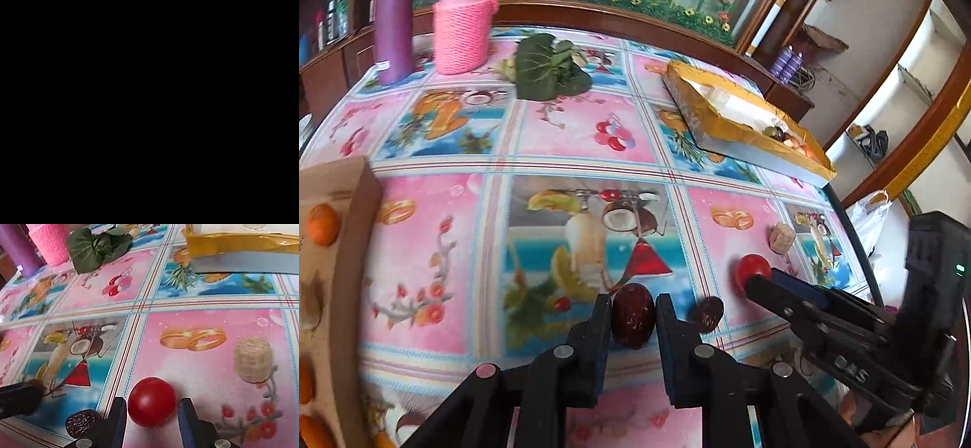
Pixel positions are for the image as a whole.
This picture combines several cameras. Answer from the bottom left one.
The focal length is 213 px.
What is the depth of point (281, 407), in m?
0.114
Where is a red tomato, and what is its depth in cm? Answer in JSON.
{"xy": [151, 402], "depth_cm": 11.9}
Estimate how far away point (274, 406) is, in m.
0.116
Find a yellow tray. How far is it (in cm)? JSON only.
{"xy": [291, 247], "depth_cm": 15.3}
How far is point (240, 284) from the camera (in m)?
0.194
